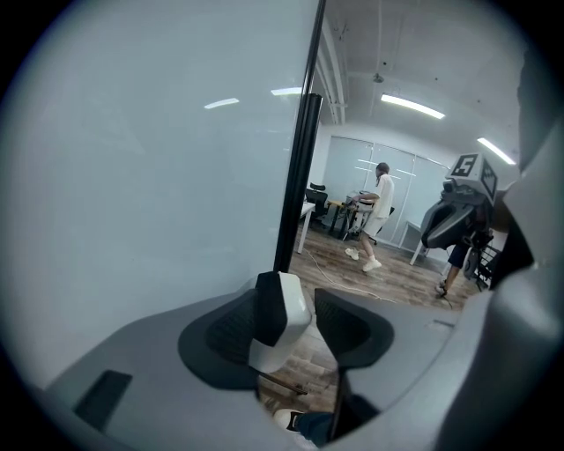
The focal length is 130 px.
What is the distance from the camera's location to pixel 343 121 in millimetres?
2837

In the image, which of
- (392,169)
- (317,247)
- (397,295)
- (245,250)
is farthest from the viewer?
(392,169)

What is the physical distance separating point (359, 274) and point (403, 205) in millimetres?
2524

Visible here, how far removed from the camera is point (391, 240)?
3.039 m

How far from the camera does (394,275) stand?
1809 millimetres

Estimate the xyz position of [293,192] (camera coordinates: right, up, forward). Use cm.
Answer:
(1.4, 4.4, 17.4)

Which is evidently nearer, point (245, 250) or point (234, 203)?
point (234, 203)

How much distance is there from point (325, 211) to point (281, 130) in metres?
3.392

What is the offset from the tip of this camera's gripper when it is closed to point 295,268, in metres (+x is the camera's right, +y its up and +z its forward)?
(0.154, -0.512, 1.569)

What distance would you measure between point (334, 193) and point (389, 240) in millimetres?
2053

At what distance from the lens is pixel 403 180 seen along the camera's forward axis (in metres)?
2.620

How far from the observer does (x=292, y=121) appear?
0.374ft

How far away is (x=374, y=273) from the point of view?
181.6 centimetres

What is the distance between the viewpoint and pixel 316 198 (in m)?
2.993

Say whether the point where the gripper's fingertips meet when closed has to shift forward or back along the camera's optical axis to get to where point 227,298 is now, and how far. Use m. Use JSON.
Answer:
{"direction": "back", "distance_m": 0.033}

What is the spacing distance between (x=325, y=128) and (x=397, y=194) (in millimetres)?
2647

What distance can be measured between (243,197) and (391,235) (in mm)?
4188

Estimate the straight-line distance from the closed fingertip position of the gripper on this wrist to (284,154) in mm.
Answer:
124

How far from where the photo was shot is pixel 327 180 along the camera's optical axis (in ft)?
11.472

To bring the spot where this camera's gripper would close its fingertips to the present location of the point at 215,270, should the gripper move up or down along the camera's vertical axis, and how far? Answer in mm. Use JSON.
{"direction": "up", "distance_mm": 23}

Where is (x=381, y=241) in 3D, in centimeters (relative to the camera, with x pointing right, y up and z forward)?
(271.7, -46.8, 318.8)

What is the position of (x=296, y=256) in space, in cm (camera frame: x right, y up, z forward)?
(19.9, -47.5, 193.8)

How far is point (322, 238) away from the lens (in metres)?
2.756

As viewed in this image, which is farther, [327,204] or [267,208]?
[327,204]

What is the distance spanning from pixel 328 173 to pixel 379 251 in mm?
2401

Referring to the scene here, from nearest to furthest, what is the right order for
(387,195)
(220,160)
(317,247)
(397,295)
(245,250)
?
(220,160) < (245,250) < (397,295) < (387,195) < (317,247)

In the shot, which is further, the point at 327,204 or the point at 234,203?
the point at 327,204
